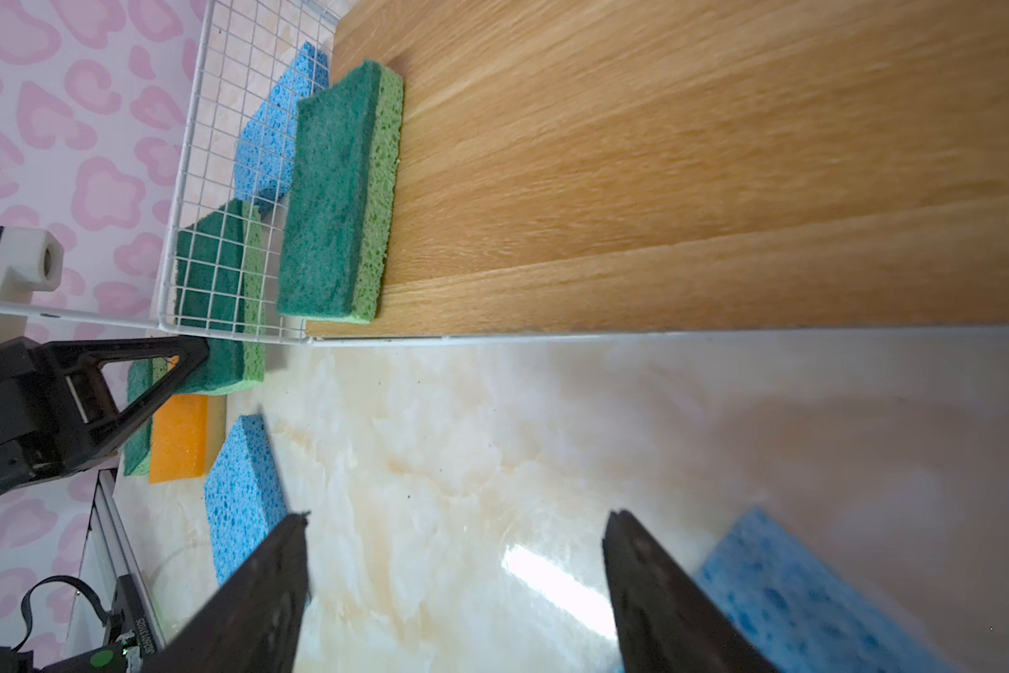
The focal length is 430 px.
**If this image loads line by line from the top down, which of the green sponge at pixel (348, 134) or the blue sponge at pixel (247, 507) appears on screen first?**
The green sponge

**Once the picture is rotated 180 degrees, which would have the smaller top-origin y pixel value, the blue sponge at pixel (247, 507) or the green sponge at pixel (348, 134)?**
The blue sponge

